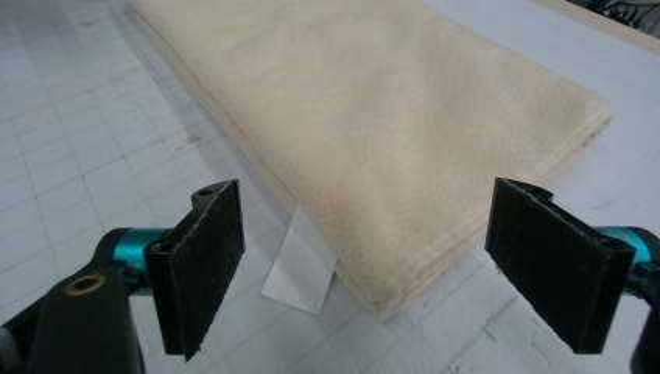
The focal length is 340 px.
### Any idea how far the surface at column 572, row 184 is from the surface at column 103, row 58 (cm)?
34 centimeters

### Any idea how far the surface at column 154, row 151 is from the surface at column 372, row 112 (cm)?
13 centimeters

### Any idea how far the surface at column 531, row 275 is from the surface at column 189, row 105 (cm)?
22 centimeters

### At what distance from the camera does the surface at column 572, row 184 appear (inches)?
8 inches

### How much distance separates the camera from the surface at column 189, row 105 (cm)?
23 centimeters

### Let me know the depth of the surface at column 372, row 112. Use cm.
19 centimeters

